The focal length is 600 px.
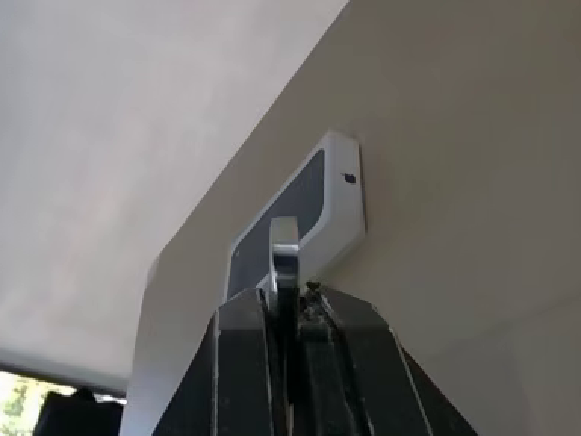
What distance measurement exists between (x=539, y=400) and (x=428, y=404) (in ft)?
0.704

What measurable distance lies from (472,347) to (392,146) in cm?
17.6

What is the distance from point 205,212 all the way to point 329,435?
2.338 feet

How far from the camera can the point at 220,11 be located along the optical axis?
84.0 cm

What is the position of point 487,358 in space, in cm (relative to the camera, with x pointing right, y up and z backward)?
(9.1, -6.6, -28.6)

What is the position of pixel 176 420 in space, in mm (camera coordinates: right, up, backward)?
(-13, -22, -64)

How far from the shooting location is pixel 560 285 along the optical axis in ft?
0.881

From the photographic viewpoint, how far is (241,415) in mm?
61

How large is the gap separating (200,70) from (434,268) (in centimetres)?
66.7

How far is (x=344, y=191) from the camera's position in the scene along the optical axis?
43.1 cm

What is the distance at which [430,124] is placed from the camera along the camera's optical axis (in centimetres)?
40.1

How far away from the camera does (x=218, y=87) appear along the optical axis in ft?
3.097

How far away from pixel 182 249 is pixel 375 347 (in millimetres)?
750

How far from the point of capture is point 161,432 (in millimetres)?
63

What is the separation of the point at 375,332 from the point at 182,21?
0.851m

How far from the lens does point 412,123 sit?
42.0 centimetres

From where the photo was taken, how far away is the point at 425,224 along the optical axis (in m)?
0.369

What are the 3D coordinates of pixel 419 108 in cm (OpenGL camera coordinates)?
(8.5, 7.2, -41.8)
